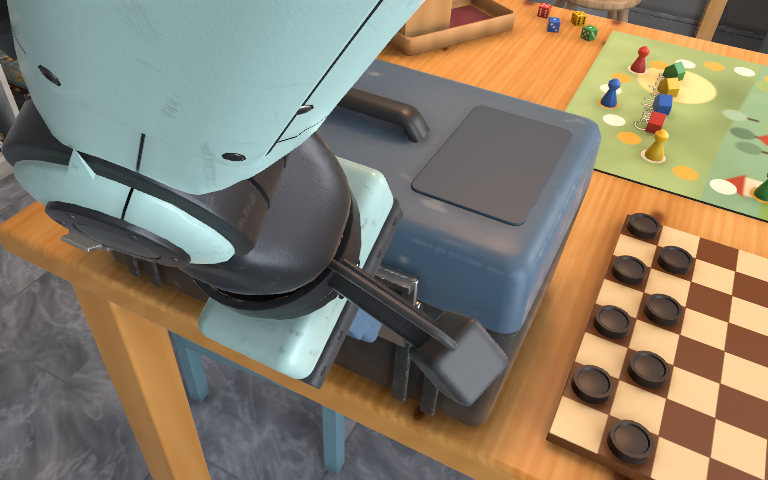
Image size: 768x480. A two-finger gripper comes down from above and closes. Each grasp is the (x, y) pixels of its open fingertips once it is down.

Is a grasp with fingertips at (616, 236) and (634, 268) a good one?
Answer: No

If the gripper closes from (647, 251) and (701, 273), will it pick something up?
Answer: Yes

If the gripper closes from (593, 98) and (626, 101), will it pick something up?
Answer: Yes

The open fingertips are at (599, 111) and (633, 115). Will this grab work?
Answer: No

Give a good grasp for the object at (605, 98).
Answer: [[599, 92], [621, 106]]

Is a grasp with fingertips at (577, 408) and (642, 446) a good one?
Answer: No

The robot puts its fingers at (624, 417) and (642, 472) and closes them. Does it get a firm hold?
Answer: Yes

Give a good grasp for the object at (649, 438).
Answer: [[595, 423], [664, 466]]

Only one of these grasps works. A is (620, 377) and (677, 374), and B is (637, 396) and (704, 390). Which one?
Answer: A

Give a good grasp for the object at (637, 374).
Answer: [[615, 355], [678, 388]]

